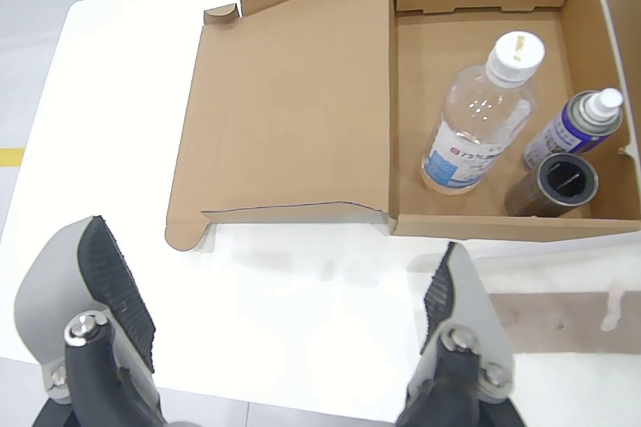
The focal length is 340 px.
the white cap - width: 2.9 centimeters
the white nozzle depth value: 25.0 centimeters
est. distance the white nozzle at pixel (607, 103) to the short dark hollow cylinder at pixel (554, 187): 7.9 centimeters
